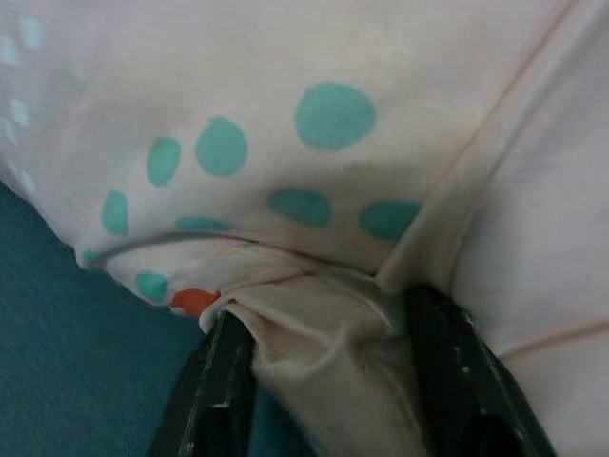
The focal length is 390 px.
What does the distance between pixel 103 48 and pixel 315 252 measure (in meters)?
0.07

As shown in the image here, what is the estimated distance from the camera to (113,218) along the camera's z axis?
0.10m

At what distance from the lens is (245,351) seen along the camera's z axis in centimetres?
7.6

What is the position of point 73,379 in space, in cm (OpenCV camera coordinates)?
(-10.0, 6.4, 16.3)

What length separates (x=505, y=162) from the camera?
0.241 ft

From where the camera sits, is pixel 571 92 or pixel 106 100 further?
pixel 106 100

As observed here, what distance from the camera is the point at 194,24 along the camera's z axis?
81 mm

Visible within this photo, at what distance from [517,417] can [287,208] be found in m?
0.06

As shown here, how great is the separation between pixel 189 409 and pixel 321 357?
26 mm

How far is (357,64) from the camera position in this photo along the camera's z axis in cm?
7.2

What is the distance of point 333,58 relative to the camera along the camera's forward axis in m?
0.07

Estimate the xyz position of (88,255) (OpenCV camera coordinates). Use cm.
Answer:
(-6.5, 0.8, 11.4)

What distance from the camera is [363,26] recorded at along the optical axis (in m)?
0.07

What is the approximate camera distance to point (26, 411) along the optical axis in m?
0.14

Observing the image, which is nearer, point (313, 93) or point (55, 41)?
point (313, 93)

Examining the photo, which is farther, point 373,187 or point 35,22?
point 35,22

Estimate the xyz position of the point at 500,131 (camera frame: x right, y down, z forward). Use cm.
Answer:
(3.6, -1.8, 7.2)

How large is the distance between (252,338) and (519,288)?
5.8 cm

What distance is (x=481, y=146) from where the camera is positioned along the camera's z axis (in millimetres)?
73

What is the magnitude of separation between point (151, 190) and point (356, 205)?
0.05 m

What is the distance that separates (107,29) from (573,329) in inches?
5.02
